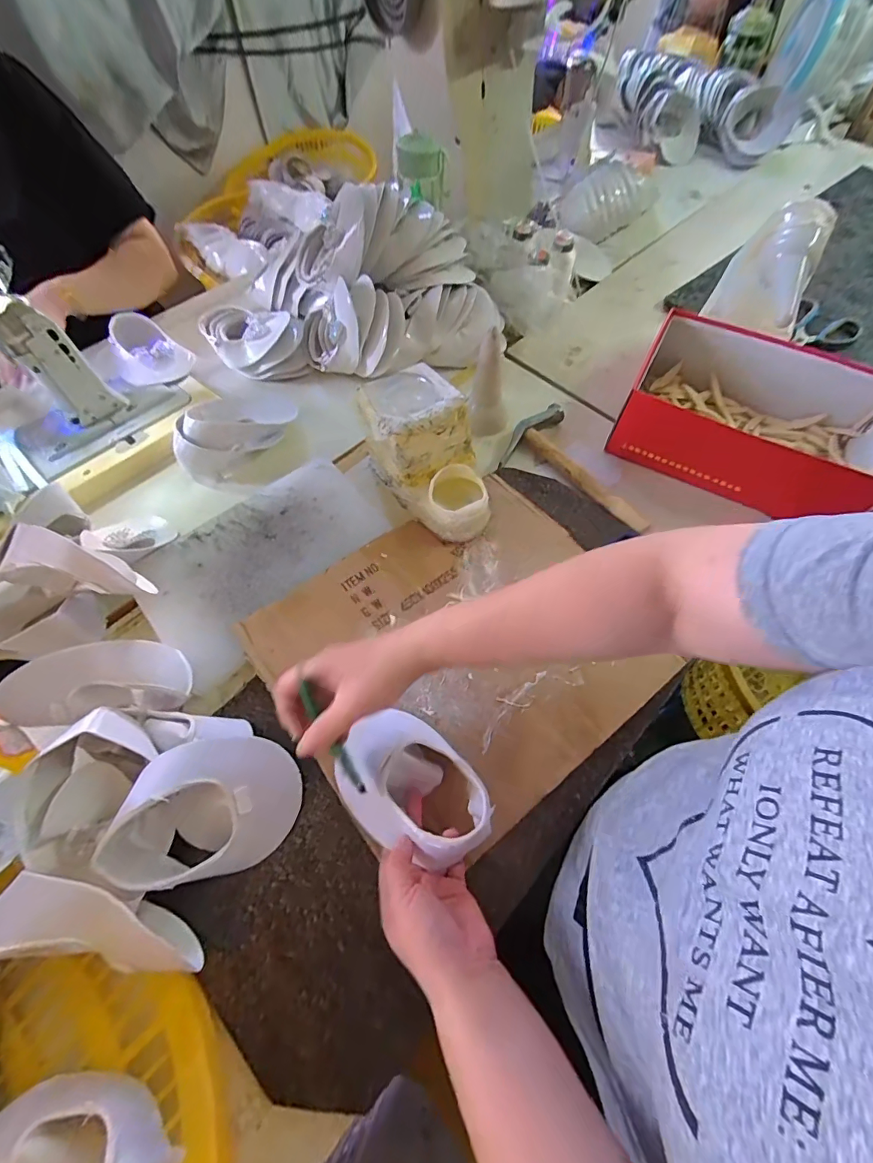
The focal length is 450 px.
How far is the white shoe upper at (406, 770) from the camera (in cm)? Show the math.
Edges: (350, 728), (469, 853)
Real span ≈ 15.7 cm
Span in the image = √((469 − 350)² + (853 − 728)²) = 173 px
Depth = focal length × real span / span in the image = 450 × 15.7 / 173 = 40.8 cm
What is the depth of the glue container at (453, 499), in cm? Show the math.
Edges: (458, 464), (458, 543)
Real span ≈ 9.8 cm
Span in the image = 543 − 464 = 79 px
Depth = focal length × real span / span in the image = 450 × 9.8 / 79 = 55.8 cm
